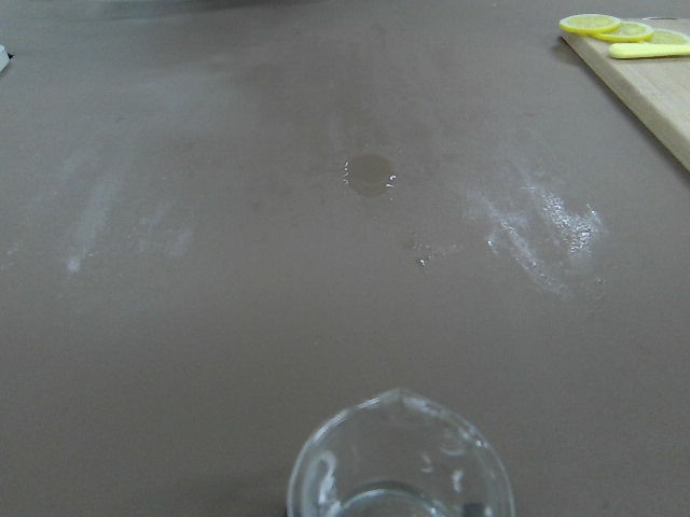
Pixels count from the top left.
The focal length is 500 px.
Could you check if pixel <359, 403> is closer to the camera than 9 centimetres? No
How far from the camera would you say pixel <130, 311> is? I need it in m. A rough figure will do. I'd say 0.25 metres.
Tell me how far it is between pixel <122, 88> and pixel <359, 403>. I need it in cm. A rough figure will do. Close to 39 centimetres.
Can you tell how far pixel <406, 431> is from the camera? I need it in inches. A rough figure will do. 8 inches from the camera.
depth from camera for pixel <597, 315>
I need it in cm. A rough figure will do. It's roughly 25 centimetres from the lens.
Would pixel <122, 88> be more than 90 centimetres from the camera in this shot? No
